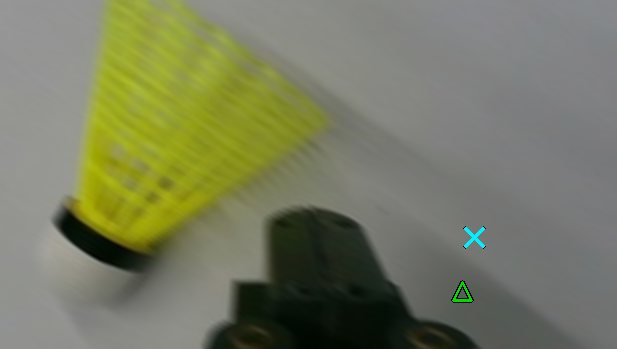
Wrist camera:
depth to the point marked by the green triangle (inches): 5.0
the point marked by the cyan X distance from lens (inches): 5.2
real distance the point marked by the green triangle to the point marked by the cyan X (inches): 0.5
